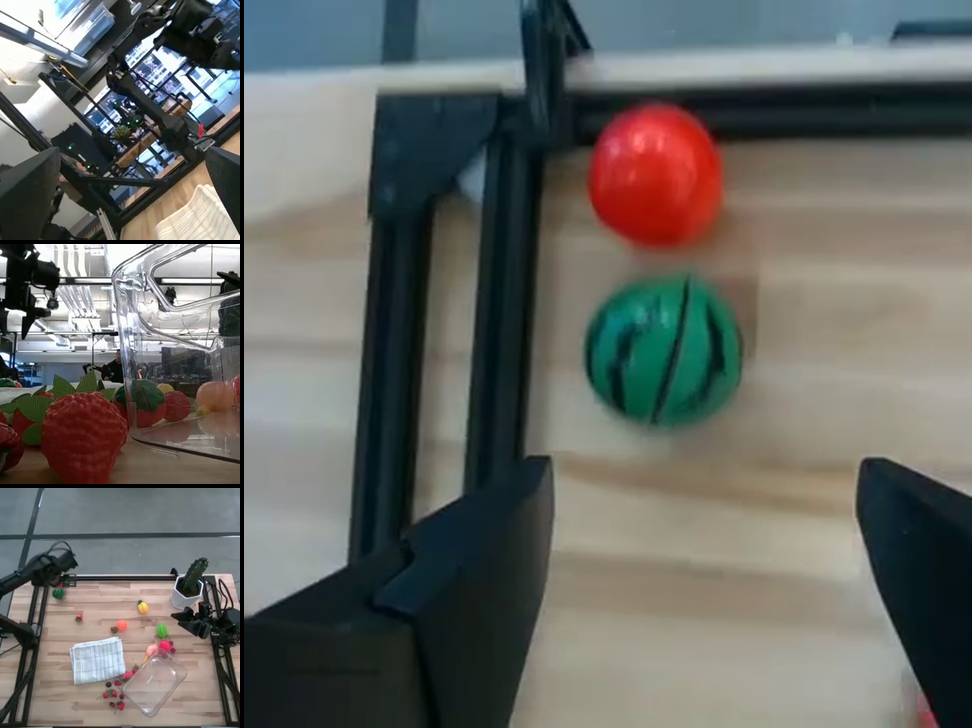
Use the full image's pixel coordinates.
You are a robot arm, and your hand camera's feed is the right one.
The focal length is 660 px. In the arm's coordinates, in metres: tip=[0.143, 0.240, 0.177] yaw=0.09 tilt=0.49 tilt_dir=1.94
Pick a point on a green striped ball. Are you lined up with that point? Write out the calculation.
Green striped ball: at (667, 355)
Going straight down, the gripper lands at: (734, 464)
Offset right in the picture ≈ -0.021 m
Offset up in the picture ≈ 0.040 m
Picture right, in the arm's axes = (cos(yaw), sin(yaw)) = (cos(0.09), sin(0.09)) = (0.996, 0.090)
Picture up, in the arm's axes = (-sin(yaw), cos(yaw)) = (-0.090, 0.996)
Move = offset right × picture right + offset up × picture up = -0.021 × (0.996, 0.090) + 0.040 × (-0.090, 0.996) = (-0.025, 0.038) m
Goal = tip + move = (0.143, 0.240) + (-0.025, 0.038) = (0.118, 0.278) m
Distance to move = √((-0.025)² + 0.038²) = 0.045 m
Lined up (within 0.02 m)? 0.045 ≥ 0.02, so no
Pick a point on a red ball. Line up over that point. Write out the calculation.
Red ball: at (657, 172)
Going straight down, the gripper lands at: (734, 464)
Offset right in the picture ≈ -0.025 m
Offset up in the picture ≈ 0.113 m
Picture right, in the arm's axes = (cos(yaw), sin(yaw)) = (cos(0.09), sin(0.09)) = (0.996, 0.090)
Picture up, in the arm's axes = (-sin(yaw), cos(yaw)) = (-0.090, 0.996)
Move = offset right × picture right + offset up × picture up = -0.025 × (0.996, 0.090) + 0.113 × (-0.090, 0.996) = (-0.035, 0.110) m
Goal = tip + move = (0.143, 0.240) + (-0.035, 0.110) = (0.108, 0.350) m
Distance to move = √((-0.035)² + 0.110²) = 0.115 m
Lined up before the move (within 0.02 m)? 0.115 ≥ 0.02, so no
